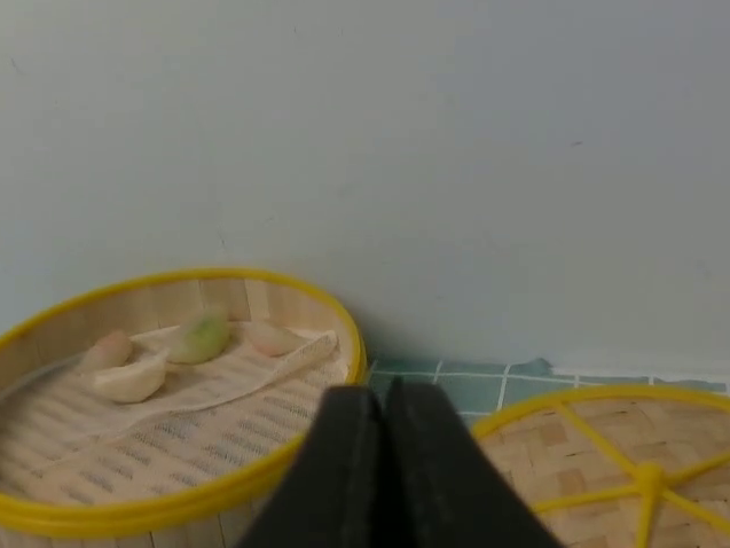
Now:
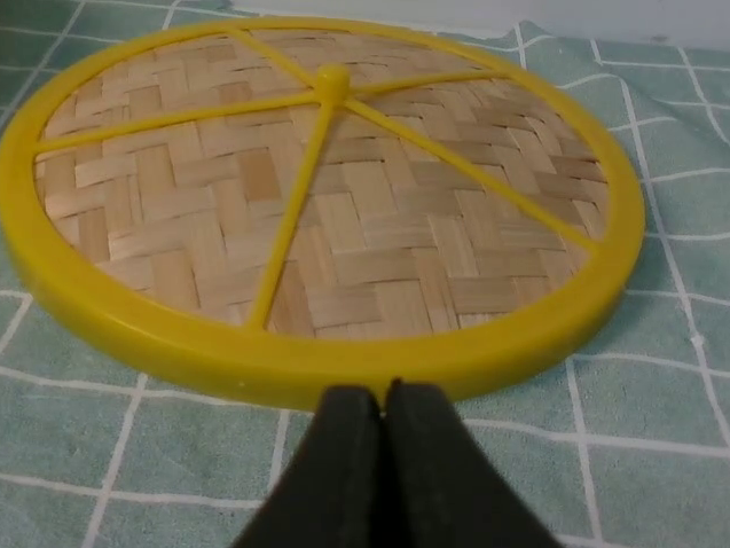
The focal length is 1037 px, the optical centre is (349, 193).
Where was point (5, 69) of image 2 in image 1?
hidden
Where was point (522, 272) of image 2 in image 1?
out of view
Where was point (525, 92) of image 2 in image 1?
out of view
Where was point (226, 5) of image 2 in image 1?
[547, 368]
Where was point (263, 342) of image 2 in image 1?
out of view
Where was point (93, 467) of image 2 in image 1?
out of view
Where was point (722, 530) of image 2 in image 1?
out of view
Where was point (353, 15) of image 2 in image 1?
[655, 369]
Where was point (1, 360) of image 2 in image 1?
out of view
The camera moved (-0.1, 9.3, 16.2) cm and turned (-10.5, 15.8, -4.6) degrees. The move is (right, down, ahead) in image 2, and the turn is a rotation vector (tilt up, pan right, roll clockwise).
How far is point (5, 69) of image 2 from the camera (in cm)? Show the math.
In image 1: hidden, so can't triangulate
Depth by eye ~ 49.4 cm
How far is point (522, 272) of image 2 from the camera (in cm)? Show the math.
In image 1: out of view, so can't triangulate
Depth by eye ~ 36.1 cm
